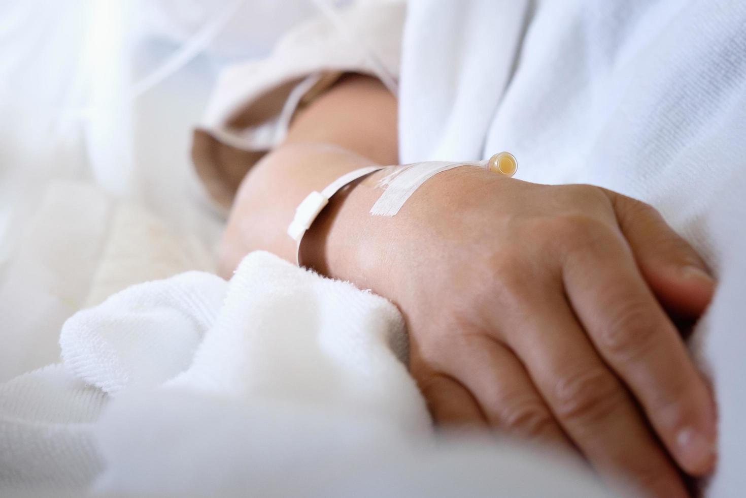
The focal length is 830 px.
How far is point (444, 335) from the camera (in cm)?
22.6
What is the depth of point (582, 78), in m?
0.32
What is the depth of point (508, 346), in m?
0.22
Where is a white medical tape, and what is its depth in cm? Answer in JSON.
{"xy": [410, 183], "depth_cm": 27.1}
